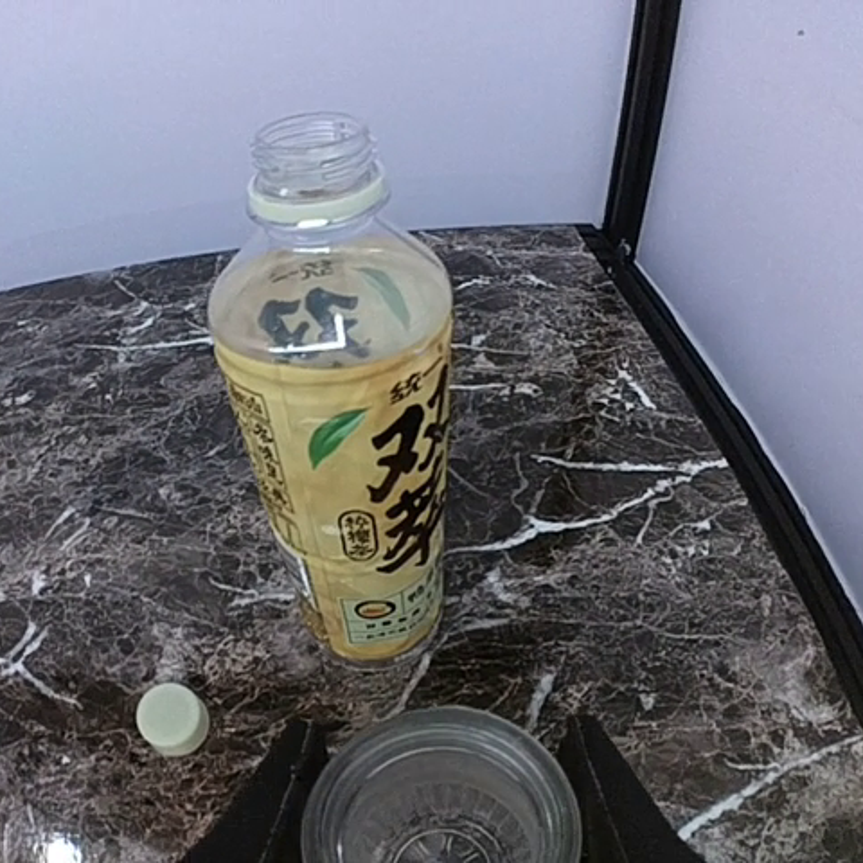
Is the width of the tea bottle above 3 inches? Return JSON.
Answer: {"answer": false}
Between the tea bottle and the cream-white cap, which is further from where the shot was taken? Return JSON.
Answer: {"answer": "cream-white cap"}
